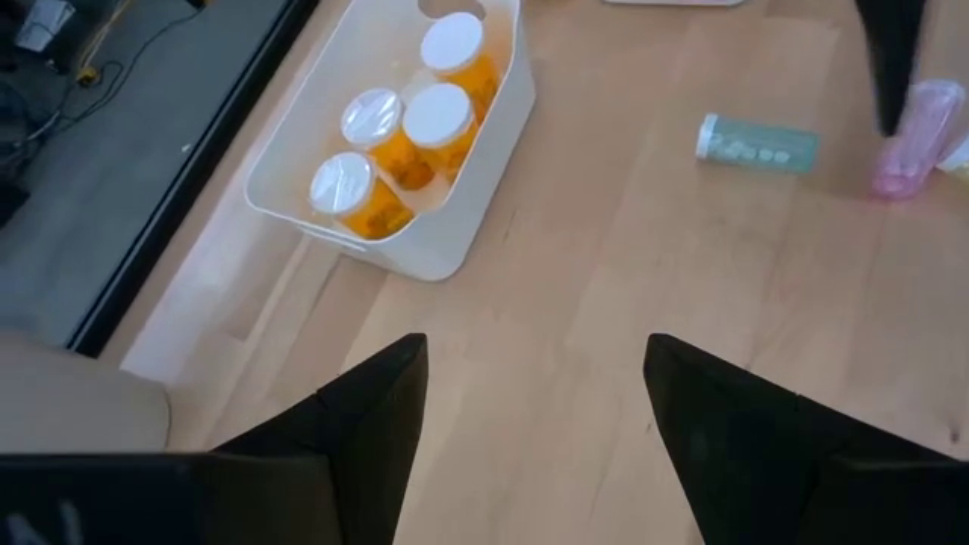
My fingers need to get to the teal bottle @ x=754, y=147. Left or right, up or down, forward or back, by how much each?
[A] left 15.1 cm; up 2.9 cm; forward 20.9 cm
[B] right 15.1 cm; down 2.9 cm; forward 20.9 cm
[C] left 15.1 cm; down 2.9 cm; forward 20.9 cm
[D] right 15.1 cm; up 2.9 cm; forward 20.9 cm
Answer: D
